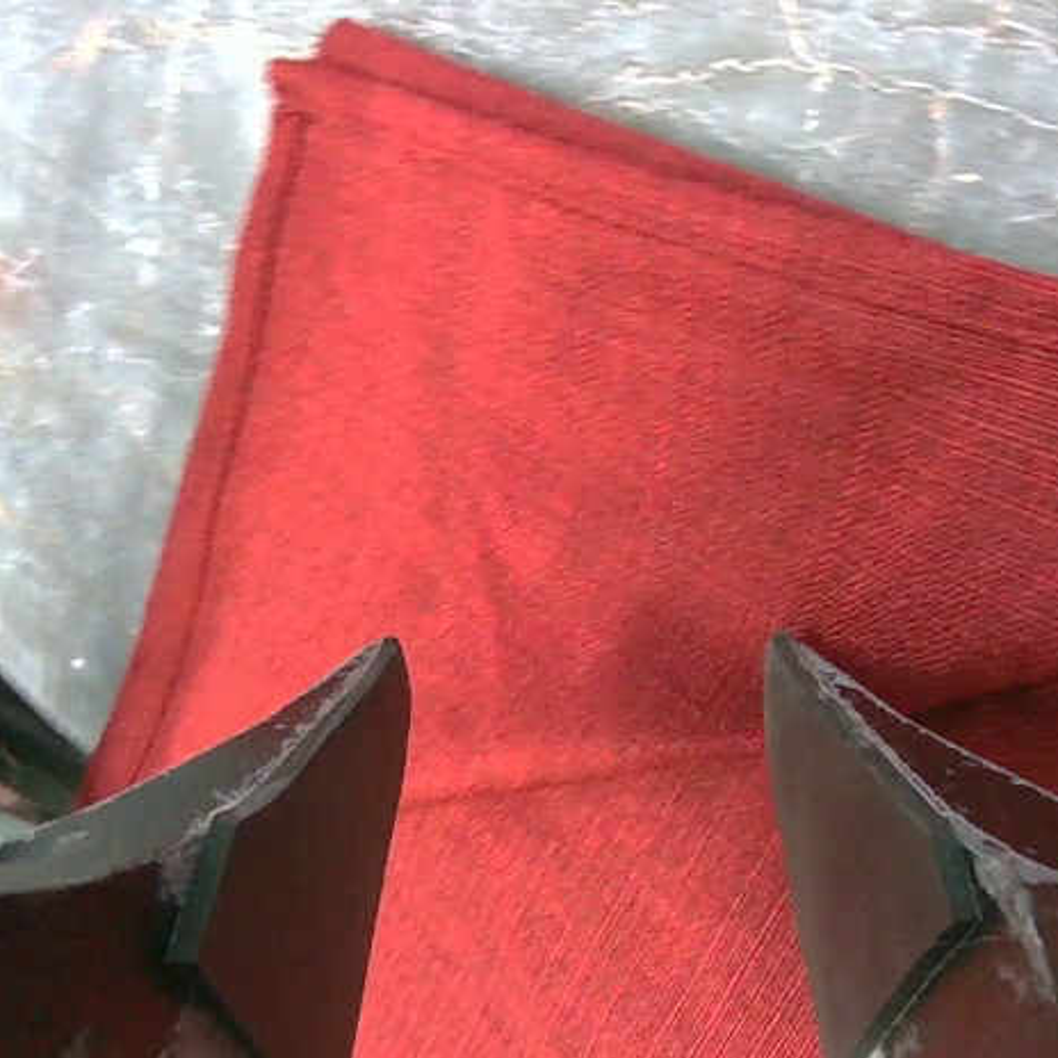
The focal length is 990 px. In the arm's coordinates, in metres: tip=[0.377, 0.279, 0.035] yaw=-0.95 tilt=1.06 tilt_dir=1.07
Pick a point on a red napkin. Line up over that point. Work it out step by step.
Red napkin: at (637, 416)
Spot straight below the gripper: (670, 651)
Gap right in the image ≈ -0.008 m
Gap up in the image ≈ 0.041 m
Image right, in the arm's axes = (cos(yaw), sin(yaw)) = (cos(-0.95), sin(-0.95)) = (0.582, -0.813)
Image up, in the arm's axes = (-sin(yaw), cos(yaw)) = (0.813, 0.582)
Move = gap right * image right + gap up * image up = -0.008 * (0.582, -0.813) + 0.041 * (0.813, 0.582) = (0.029, 0.030) m
Target = tip + move = (0.377, 0.279) + (0.029, 0.030) = (0.406, 0.309) m
Length of the move = sqrt(0.029^2 + 0.030^2) = 0.042 m
Lined up to begin with (within 0.02 m)? 0.042 >= 0.02, so no
